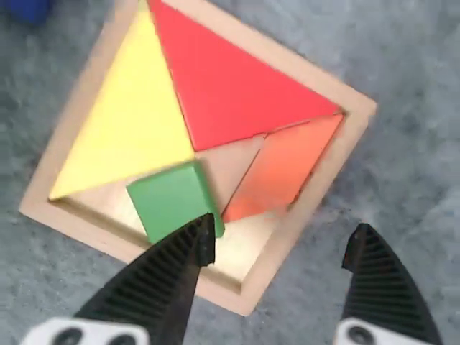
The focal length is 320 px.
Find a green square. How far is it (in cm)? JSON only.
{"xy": [173, 200], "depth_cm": 14.3}
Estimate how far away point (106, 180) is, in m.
0.14
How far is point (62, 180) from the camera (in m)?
0.14
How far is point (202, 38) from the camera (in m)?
0.14
